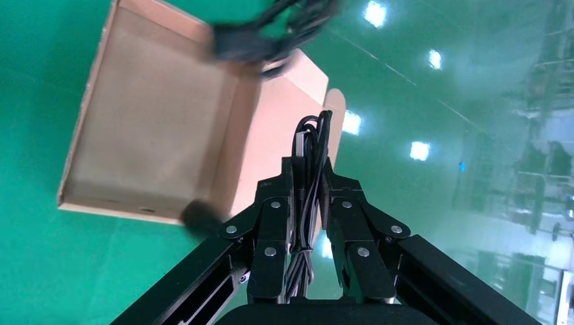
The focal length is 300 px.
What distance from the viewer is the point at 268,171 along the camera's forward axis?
1.446ft

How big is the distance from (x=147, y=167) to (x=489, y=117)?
988 mm

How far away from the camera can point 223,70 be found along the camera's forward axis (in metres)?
0.401

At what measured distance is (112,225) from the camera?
340 millimetres

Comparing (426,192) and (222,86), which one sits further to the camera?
(426,192)

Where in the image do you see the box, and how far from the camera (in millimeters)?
(156, 115), 358 millimeters

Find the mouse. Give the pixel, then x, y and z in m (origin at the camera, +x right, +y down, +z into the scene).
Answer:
[199,215], at (-0.120, 0.067, 0.396)

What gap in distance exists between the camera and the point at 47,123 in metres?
0.300

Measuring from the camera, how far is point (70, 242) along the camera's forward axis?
1.046ft

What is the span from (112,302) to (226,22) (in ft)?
1.263

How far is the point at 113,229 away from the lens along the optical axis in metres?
0.341

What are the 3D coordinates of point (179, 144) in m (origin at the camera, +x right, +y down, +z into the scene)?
(-0.139, -0.027, 0.376)

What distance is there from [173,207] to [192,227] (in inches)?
1.51

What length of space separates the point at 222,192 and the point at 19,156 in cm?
21.3

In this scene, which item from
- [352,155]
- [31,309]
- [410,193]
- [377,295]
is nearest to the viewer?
[377,295]

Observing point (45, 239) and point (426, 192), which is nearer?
point (45, 239)

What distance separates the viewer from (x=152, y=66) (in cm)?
35.1

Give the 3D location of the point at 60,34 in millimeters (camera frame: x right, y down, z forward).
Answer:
(-236, -135, 302)

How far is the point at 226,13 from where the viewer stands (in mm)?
403
